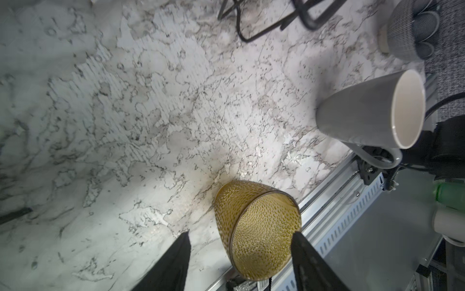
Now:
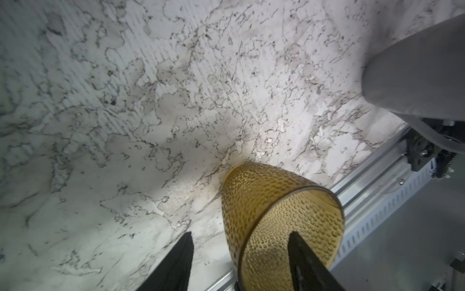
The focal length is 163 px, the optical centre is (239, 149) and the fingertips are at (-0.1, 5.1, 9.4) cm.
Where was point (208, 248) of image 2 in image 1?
[202, 255]
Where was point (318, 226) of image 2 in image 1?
[286, 224]
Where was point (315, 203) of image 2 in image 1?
[282, 206]
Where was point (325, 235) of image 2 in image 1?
[291, 229]
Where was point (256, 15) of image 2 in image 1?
[237, 79]
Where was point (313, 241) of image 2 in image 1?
[284, 235]
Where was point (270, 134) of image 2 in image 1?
[250, 159]
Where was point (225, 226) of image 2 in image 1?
[219, 231]
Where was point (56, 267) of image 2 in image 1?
[77, 273]
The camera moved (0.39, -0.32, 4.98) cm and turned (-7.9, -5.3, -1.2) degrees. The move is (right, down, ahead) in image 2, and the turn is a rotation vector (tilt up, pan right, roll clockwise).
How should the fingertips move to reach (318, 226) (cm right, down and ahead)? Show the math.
Match in image 1: (286, 224)
Lens distortion: small
Corrected for the turn = (286, 224) rotated by (7.9, 5.3, 1.2) degrees = (299, 201)
Disparity in y = 201 - 226 = -25 px
Pixels from centre = 201 - 149 = 52 px
Depth = (focal length × move down - pixels from centre × move ahead) / disparity = (163 × (-0.32) - 52 × 4.98) / (-25) = (-52.16 - 258.96) / (-25) = -311.12 / (-25) = 12.4 cm
Right of the camera ≈ 6.0 cm
Down from the camera ≈ 5.5 cm
From the fingertips = (right, down, depth) - fingertips = (6.0, 5.5, 12.4) - (-0.1, 5.1, 9.4) = (6.1, 0.4, 3.0) cm
Between the fingers? no
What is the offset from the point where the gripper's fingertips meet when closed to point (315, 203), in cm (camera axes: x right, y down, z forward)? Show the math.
Match in image 1: (282, 206)
Lens distortion: small
Corrected for the turn = (282, 206) rotated by (7.9, 5.3, 1.2) degrees = (296, 184)
Disparity in x = 296 - 315 = -19 px
Pixels from centre = 296 - 239 = 57 px
Depth = (focal length × move right - pixels from centre × move ahead) / disparity = (163 × 0.39 - 57 × 4.98) / (-19) = (63.57 - 283.86) / (-19) = -220.29 / (-19) = 11.6 cm
Right of the camera ≈ 5.4 cm
Down from the camera ≈ 3.6 cm
From the fingertips = (right, down, depth) - fingertips = (5.4, 3.6, 11.6) - (-0.1, 5.1, 9.4) = (5.5, -1.5, 2.2) cm
Between the fingers? no
